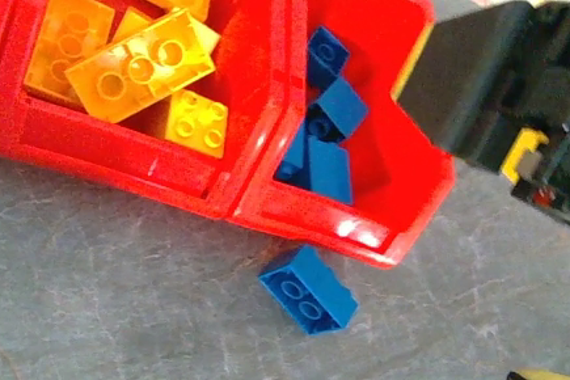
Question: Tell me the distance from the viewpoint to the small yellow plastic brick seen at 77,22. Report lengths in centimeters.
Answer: 26.0 cm.

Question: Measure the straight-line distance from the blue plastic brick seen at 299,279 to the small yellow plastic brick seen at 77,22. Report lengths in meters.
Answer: 0.178 m.

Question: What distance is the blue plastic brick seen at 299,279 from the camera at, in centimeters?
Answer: 28.5 cm.

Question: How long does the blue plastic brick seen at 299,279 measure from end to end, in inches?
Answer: 2.1 in.

